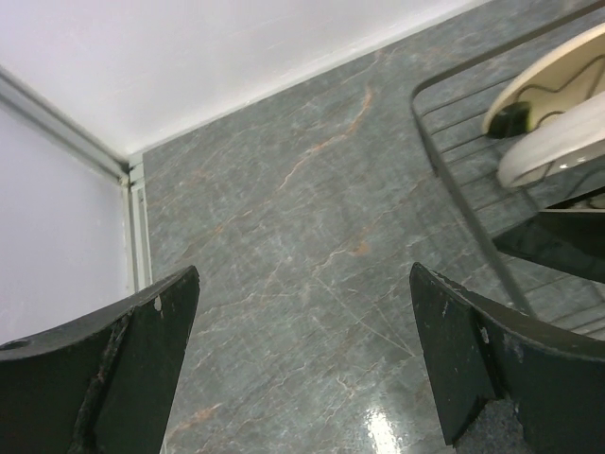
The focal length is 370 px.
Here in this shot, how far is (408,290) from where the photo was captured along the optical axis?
37.5cm

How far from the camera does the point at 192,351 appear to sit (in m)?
0.42

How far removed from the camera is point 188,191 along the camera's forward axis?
0.51 metres

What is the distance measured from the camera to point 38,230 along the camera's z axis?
0.42 metres

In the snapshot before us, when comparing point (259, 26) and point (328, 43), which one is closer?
point (259, 26)

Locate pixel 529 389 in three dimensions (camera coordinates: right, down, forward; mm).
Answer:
(42, 31, 70)

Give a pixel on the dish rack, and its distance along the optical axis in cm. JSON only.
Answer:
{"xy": [463, 194], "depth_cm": 38.2}

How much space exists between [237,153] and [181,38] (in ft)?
0.51

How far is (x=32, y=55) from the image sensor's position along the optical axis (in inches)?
16.54

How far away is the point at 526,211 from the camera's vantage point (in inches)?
14.56

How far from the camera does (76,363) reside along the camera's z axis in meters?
0.07

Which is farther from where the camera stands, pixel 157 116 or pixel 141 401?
pixel 157 116

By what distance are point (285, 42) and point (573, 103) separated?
1.128 ft

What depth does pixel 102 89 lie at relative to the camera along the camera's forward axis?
0.48 meters

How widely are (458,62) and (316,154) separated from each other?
0.21 meters

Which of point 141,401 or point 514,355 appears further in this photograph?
point 141,401

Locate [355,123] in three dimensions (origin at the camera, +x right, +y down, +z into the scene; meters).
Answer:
(0.061, -0.133, 0.469)

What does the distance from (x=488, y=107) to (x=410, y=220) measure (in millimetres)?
166
